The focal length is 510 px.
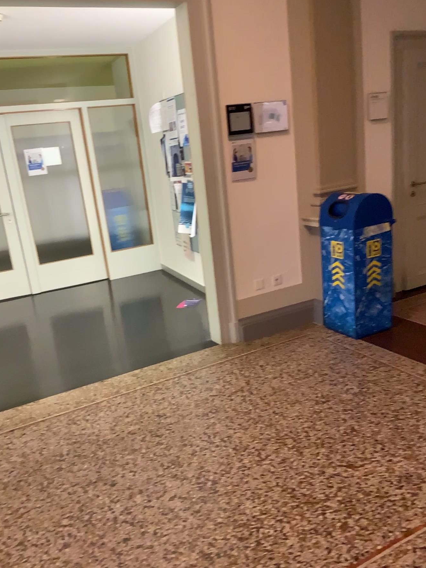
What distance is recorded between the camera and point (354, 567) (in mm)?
1875

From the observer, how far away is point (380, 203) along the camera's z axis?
3.76 metres

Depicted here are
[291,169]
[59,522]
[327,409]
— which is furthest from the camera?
[291,169]

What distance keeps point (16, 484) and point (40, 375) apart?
1349 millimetres

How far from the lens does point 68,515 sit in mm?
2295

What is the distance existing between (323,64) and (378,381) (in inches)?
95.2

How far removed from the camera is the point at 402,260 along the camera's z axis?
4.76 metres

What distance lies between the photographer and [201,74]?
3565 millimetres

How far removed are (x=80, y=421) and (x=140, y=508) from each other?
0.94 metres

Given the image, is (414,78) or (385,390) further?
(414,78)

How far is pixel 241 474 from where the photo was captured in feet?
8.08

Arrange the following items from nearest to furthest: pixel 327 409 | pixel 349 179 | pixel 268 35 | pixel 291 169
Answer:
1. pixel 327 409
2. pixel 268 35
3. pixel 291 169
4. pixel 349 179

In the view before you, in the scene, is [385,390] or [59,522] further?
[385,390]

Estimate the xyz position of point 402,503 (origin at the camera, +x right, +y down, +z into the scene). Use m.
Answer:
(0.80, 0.92, 2.16)

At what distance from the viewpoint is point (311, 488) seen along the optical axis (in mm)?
2308

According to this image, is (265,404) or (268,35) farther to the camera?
(268,35)

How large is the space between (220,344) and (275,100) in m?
1.92

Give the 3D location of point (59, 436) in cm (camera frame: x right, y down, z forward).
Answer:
(-89, 88, 296)

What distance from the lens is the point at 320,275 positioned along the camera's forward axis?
4152 mm

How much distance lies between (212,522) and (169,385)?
1355 millimetres

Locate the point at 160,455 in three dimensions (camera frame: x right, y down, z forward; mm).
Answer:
(-279, 901, 2680)

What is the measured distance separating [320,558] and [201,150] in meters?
2.68

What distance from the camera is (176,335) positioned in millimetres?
4374
